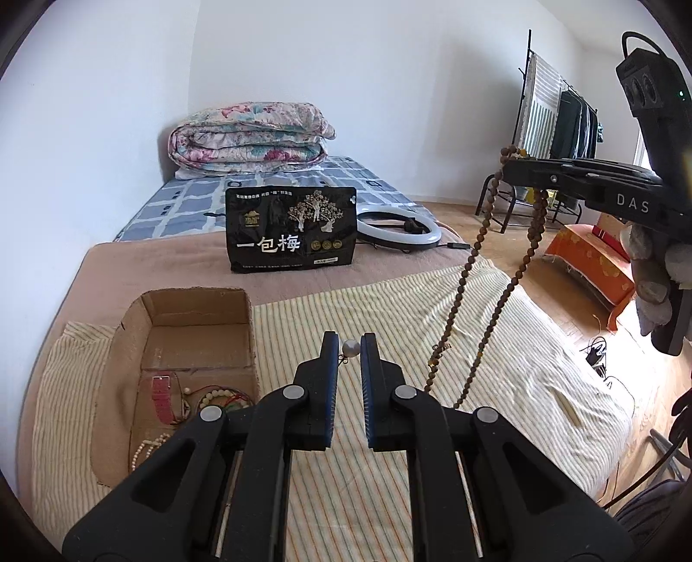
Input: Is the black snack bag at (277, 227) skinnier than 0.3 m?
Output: yes
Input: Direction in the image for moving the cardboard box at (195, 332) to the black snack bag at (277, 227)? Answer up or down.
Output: up
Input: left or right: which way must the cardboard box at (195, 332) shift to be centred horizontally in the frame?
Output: right
